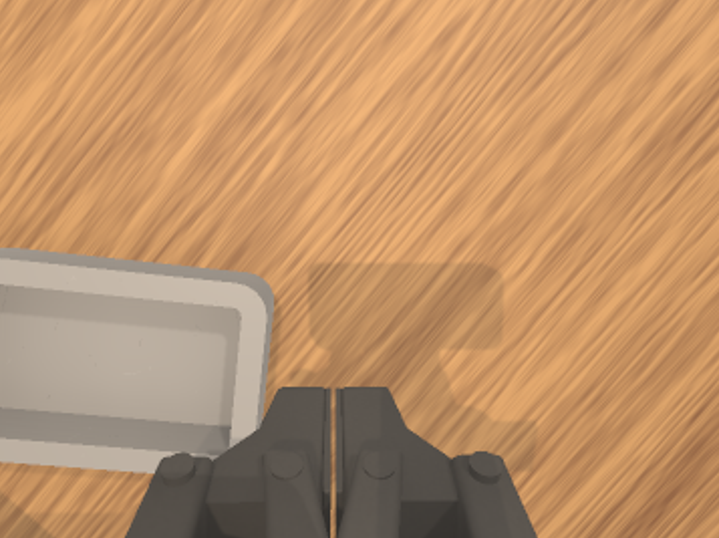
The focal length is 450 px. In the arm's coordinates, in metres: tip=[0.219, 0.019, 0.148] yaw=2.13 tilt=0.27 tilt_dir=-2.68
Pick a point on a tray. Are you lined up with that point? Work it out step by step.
Tray: pixel (91, 359)
Going straight down, the gripper lands at: (328, 324)
Offset right in the image ≈ -0.084 m
Offset up in the image ≈ -0.011 m
Image right, in the arm's axes = (cos(yaw), sin(yaw)) = (cos(2.13), sin(2.13)) = (-0.531, 0.848)
Image up, in the arm's axes = (-sin(yaw), cos(yaw)) = (-0.848, -0.531)
Move = offset right * image right + offset up * image up = -0.084 * (-0.531, 0.848) + (-0.011) * (-0.848, -0.531) = (0.054, -0.065) m
New position = tip + move = (0.219, 0.019) + (0.054, -0.065) = (0.273, -0.046) m
Distance to move = sqrt(0.054^2 + (-0.065)^2) = 0.085 m
Lined up (within 0.02 m)? 0.085 >= 0.02, so no
